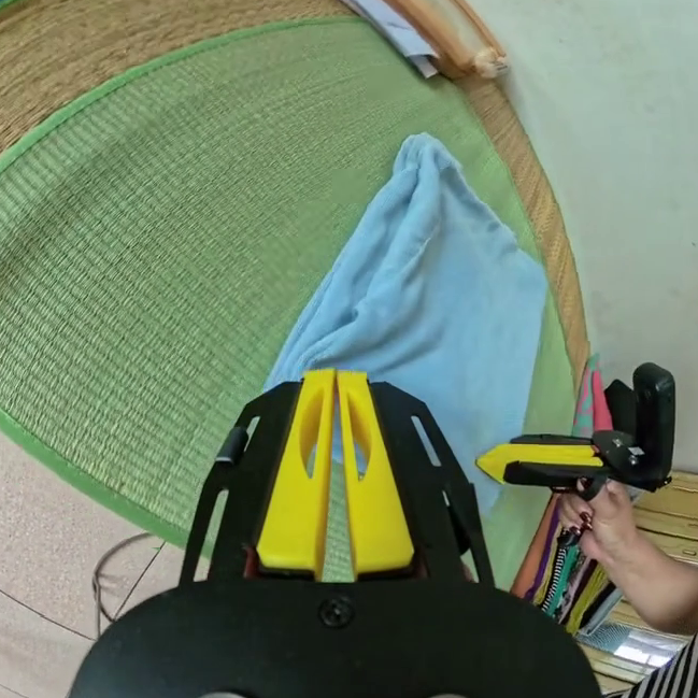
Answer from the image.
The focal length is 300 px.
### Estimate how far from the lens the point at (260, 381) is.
Roughly 229 millimeters from the viewpoint.

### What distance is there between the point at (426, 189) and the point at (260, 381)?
The distance is about 252 millimeters.

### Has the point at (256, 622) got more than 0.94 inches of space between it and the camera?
yes

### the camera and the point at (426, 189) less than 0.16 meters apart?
no

